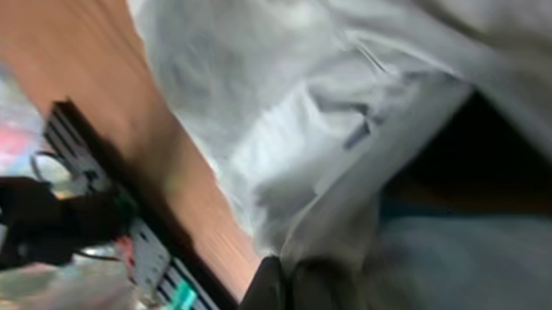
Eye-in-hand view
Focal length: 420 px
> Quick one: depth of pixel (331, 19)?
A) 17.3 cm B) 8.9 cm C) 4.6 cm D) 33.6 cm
D) 33.6 cm
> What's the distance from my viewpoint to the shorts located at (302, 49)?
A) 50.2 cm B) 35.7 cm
B) 35.7 cm
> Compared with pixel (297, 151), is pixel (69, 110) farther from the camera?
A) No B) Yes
B) Yes
